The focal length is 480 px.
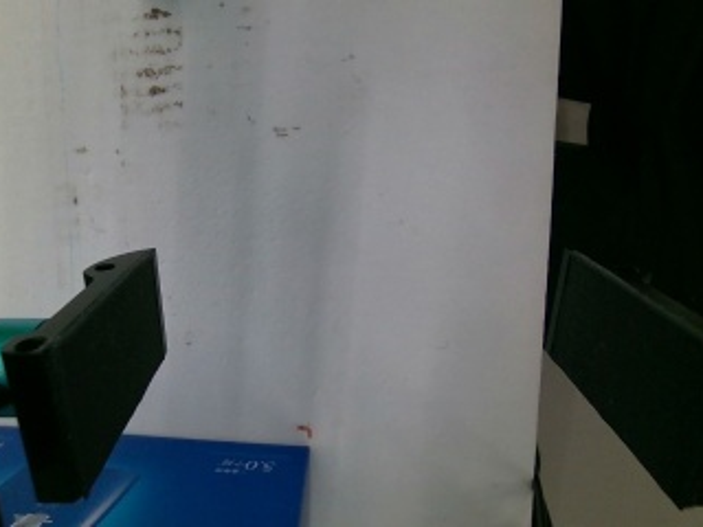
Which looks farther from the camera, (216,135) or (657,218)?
(657,218)

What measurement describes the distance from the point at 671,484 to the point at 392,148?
0.239m

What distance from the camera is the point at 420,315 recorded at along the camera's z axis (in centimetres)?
30.1

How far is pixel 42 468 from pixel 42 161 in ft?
0.920

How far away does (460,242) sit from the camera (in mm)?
297

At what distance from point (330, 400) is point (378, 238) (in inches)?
4.24

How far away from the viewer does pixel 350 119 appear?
0.288 m

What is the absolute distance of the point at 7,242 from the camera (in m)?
0.290

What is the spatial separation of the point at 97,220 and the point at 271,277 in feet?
0.381

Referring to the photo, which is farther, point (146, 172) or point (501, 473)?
point (501, 473)

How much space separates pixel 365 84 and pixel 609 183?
24.8 centimetres

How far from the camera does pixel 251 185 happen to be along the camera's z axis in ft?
0.952

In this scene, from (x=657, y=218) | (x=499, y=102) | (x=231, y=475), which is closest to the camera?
(x=231, y=475)

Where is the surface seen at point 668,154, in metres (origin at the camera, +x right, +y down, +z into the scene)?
(0.258, -0.089, 0.407)

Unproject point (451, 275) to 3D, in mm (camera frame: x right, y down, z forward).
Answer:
(61, 7, 299)

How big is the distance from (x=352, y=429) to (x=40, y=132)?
0.273m

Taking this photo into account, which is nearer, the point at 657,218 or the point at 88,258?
the point at 88,258

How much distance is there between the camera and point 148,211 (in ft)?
0.951

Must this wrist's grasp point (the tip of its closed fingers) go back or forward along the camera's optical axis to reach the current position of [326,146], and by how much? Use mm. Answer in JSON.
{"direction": "forward", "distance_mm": 175}

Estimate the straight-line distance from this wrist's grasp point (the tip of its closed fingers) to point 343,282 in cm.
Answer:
18.4

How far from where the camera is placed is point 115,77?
0.924 ft

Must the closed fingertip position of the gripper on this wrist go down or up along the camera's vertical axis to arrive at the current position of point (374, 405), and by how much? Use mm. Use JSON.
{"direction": "down", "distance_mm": 83}

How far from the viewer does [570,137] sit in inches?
16.52

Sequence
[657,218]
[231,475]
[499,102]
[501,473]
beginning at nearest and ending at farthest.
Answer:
[231,475] → [499,102] → [501,473] → [657,218]

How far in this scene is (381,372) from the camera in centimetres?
30.3

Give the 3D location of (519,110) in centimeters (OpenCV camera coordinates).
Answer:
(9.9, -9.1, 29.1)

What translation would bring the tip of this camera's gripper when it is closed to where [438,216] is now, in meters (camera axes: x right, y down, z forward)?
(0.051, -0.036, 0.181)
